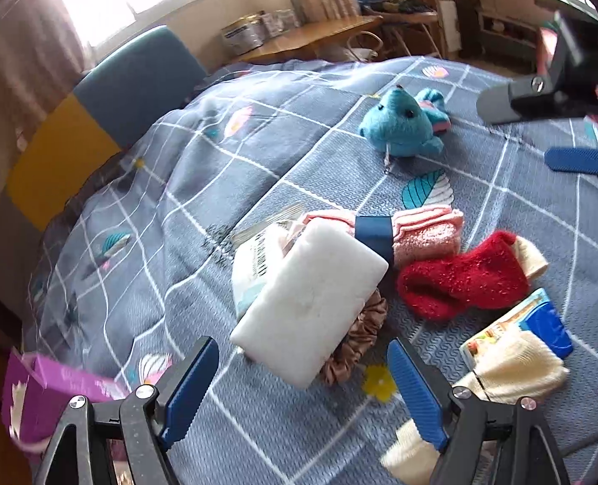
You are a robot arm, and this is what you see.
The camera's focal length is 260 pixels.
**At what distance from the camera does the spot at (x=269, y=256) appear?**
Approx. 0.196 meters.

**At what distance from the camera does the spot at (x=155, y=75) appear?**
Approx. 0.605 meters.

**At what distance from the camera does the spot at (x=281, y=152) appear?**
Approx. 0.327 meters.

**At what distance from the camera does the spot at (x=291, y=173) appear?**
Approx. 0.302 meters.

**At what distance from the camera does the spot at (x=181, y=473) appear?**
Approx. 0.142 meters.

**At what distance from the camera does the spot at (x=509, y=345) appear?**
Approx. 0.090 meters.

